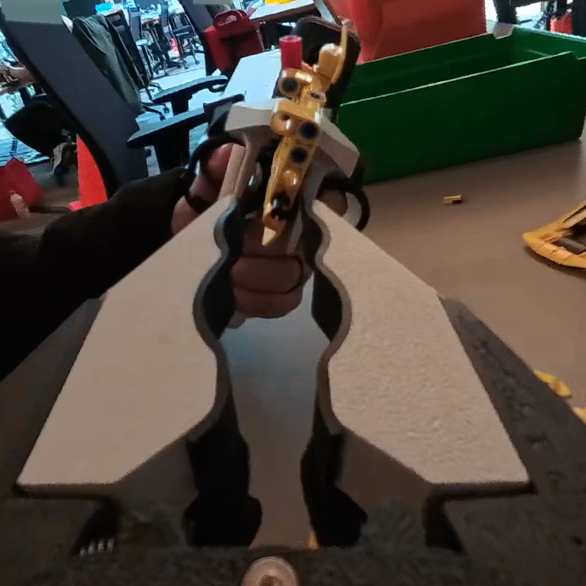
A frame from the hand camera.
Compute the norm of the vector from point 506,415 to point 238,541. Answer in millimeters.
212mm
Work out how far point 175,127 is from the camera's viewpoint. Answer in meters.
1.000m
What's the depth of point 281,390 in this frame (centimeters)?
32.9cm
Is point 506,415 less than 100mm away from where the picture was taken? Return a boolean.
true
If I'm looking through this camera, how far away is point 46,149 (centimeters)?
338.7cm
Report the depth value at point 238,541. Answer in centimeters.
25.0cm
